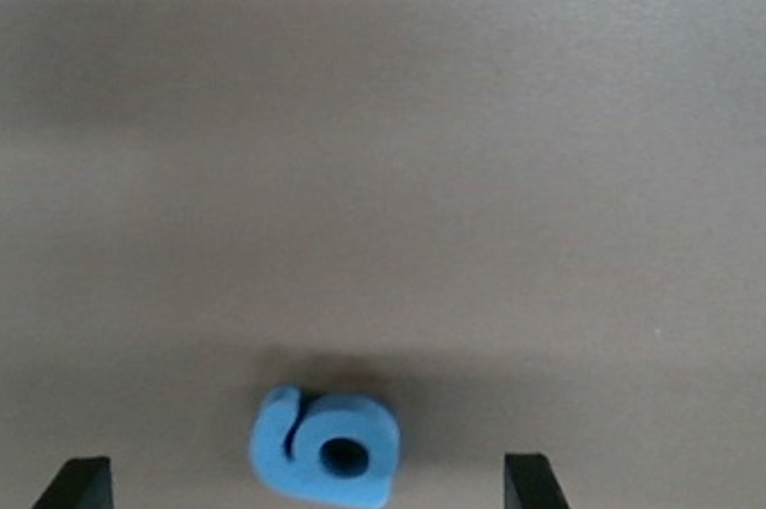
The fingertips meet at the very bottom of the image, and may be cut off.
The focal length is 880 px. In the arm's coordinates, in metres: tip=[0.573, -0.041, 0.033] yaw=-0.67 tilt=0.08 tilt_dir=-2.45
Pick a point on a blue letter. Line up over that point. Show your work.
Blue letter: at (323, 448)
Going straight down, the gripper lands at: (315, 417)
Error right in the image ≈ 0.002 m
Error up in the image ≈ -0.009 m
Image right, in the arm's axes = (cos(yaw), sin(yaw)) = (cos(-0.67), sin(-0.67)) = (0.784, -0.621)
Image up, in the arm's axes = (-sin(yaw), cos(yaw)) = (0.621, 0.784)
Move = error right * image right + error up * image up = 0.002 * (0.784, -0.621) + (-0.009) * (0.621, 0.784) = (-0.004, -0.008) m
Goal = tip + move = (0.573, -0.041) + (-0.004, -0.008) = (0.569, -0.049) m
Length of the move = sqrt((-0.004)^2 + (-0.008)^2) = 0.009 m
Lined up to begin with (within 0.02 m)? 0.009 < 0.02, so yes
